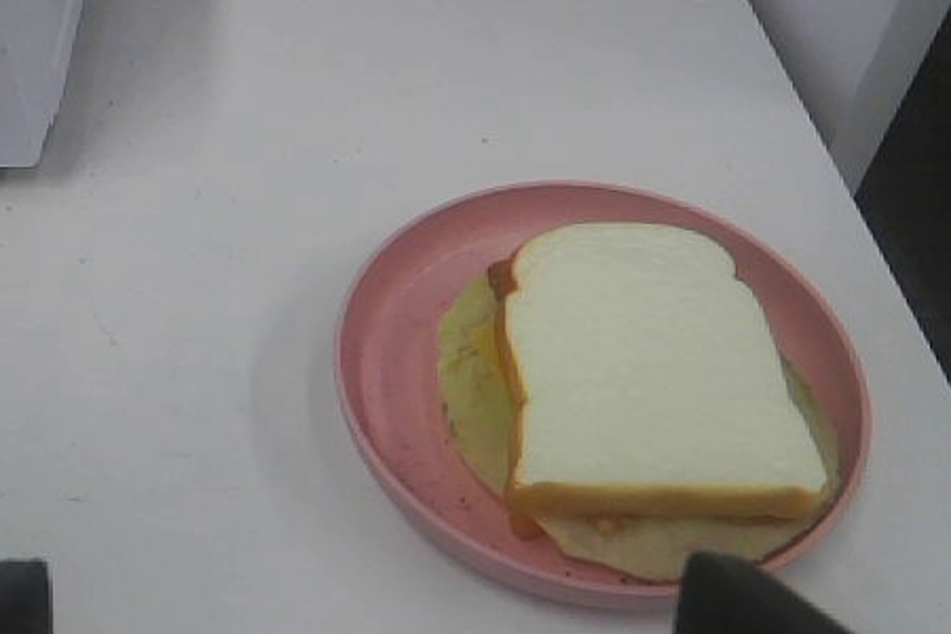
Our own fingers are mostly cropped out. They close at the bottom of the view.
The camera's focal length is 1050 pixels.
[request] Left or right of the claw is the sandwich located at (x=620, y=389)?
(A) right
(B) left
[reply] A
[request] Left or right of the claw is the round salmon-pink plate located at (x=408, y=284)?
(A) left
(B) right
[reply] B
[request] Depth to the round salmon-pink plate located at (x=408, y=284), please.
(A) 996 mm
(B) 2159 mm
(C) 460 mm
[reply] C
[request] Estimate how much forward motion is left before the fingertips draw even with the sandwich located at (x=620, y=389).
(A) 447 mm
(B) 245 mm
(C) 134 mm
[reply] B
